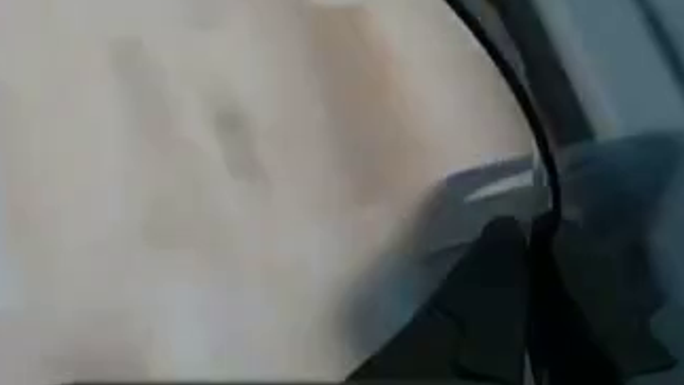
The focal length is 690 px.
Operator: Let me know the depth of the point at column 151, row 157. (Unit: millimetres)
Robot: 261 millimetres
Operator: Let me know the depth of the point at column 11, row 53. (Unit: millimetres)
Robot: 256 millimetres
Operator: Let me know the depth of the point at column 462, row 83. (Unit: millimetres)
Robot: 326 millimetres
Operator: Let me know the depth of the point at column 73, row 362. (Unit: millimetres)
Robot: 231 millimetres
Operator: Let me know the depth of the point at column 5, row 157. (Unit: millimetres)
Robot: 244 millimetres
